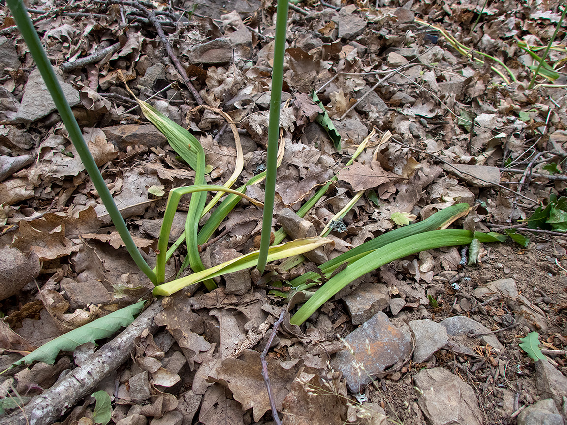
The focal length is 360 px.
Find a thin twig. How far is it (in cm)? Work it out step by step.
Location: (459, 170)
Opposite edges: (392, 138), (537, 202)
Apparent size = √((537 - 392)² + (202 - 138)²) = 158 px
Physical size ≈ 20.8 cm
Depth = focal length · physical size / apparent size = 360 · 20.8 / 158 = 47.4 cm
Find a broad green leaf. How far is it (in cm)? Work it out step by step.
Location: (380, 261)
Opposite edges: (290, 320), (479, 232)
Apparent size = √((479 - 290)² + (320 - 232)²) = 208 px
Physical size ≈ 21.3 cm
Depth = focal length · physical size / apparent size = 360 · 21.3 / 208 = 36.9 cm
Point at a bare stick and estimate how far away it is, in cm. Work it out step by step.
Location: (92, 56)
Opposite edges: (63, 70), (119, 44)
Apparent size = √((119 - 63)² + (70 - 44)²) = 62 px
Physical size ≈ 8.6 cm
Depth = focal length · physical size / apparent size = 360 · 8.6 / 62 = 49.9 cm
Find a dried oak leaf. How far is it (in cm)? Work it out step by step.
Location: (365, 175)
Opposite edges: (338, 175), (398, 175)
Apparent size = 398 - 338 = 60 px
Physical size ≈ 7.3 cm
Depth = focal length · physical size / apparent size = 360 · 7.3 / 60 = 43.8 cm
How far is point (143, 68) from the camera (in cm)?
52.0
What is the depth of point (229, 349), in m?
0.31
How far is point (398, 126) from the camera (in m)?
0.54
